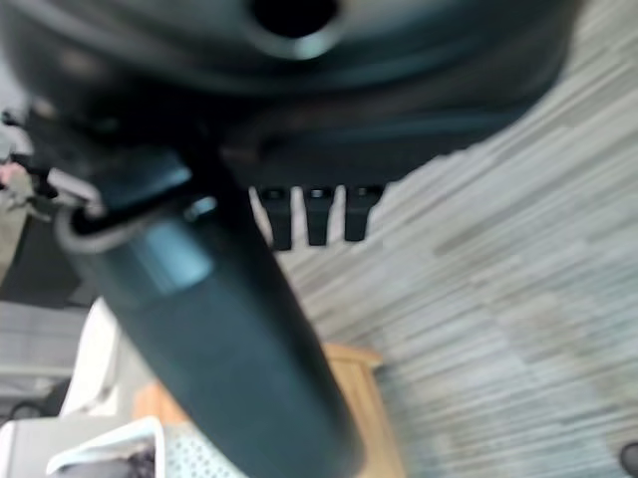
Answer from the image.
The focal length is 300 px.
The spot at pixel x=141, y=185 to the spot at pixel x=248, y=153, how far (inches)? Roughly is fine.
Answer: About 1 in apart.
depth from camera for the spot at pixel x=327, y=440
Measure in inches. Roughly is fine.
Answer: About 3 in from the camera.
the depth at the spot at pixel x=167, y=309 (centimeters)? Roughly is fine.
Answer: That's 6 cm.
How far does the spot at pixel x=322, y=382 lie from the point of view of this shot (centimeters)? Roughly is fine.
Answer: Its depth is about 9 cm.
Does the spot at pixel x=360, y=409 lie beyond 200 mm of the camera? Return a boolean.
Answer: True
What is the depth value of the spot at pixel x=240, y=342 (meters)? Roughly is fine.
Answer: Roughly 0.07 m.
